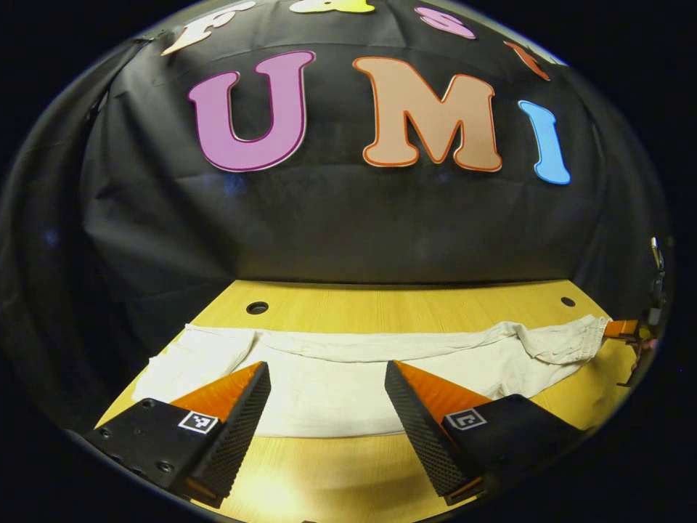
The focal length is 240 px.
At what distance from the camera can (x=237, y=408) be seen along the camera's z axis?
8.0 centimetres

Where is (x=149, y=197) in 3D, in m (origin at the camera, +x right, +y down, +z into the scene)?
(-0.495, -0.192, 0.406)

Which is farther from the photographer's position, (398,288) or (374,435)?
(398,288)

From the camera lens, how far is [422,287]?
543 millimetres

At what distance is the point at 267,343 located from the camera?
366mm

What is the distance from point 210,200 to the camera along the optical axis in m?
0.446

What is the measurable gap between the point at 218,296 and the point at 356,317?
0.355 metres

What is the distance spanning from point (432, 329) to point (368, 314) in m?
0.134

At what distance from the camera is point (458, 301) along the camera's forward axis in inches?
19.02

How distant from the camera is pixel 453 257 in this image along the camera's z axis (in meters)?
0.490

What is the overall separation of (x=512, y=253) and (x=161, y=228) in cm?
88.2

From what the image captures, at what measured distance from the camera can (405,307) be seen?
47.9 centimetres

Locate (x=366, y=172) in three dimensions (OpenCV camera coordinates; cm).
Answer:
(3.6, -18.9, 40.7)

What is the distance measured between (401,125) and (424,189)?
0.149 meters

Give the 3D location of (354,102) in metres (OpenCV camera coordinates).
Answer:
(0.020, -0.326, 0.327)

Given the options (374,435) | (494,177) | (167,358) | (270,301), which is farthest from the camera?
(270,301)

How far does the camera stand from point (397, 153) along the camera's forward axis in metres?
0.382

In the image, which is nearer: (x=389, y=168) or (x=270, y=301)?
(x=389, y=168)

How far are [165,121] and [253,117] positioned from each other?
0.838 feet

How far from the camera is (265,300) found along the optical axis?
1.673ft

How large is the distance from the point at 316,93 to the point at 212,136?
237mm

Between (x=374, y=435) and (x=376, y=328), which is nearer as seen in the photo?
(x=374, y=435)

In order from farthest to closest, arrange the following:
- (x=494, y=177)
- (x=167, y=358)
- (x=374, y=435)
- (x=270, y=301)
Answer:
1. (x=270, y=301)
2. (x=494, y=177)
3. (x=167, y=358)
4. (x=374, y=435)
